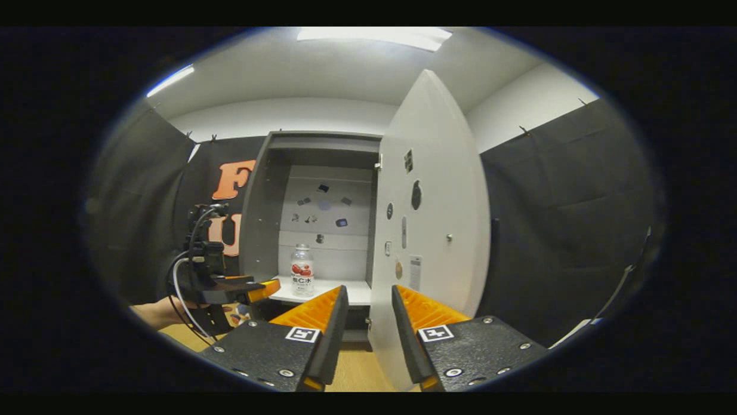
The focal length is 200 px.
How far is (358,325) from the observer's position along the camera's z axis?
2.004 ft

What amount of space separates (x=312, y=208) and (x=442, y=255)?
0.715 meters

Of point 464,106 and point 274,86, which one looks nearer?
point 274,86

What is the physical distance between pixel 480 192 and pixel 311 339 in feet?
0.497

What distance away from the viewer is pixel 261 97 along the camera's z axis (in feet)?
5.481

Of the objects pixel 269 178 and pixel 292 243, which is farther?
pixel 292 243

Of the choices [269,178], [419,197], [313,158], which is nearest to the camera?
[419,197]

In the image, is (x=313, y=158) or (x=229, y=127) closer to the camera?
(x=313, y=158)

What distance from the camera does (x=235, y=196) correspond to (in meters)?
0.885

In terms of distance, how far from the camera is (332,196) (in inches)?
32.68

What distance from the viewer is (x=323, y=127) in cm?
183.2

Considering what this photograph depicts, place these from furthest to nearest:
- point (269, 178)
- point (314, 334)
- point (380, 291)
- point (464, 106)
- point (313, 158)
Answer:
point (464, 106), point (313, 158), point (269, 178), point (380, 291), point (314, 334)

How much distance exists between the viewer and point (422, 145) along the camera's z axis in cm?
23.7

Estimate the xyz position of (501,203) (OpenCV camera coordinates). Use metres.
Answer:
(0.792, -0.036, 0.932)

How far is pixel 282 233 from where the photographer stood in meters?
0.756

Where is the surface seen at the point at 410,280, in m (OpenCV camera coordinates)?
(0.055, 0.109, 0.228)

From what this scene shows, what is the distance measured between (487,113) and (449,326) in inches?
101.61

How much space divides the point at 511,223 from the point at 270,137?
1204mm

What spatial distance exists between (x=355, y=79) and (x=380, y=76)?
0.267 metres

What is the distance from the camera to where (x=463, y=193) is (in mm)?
145

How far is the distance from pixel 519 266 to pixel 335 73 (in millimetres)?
2382

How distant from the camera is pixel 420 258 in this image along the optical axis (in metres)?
0.211

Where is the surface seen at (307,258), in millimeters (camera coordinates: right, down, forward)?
(-170, 161, 492)
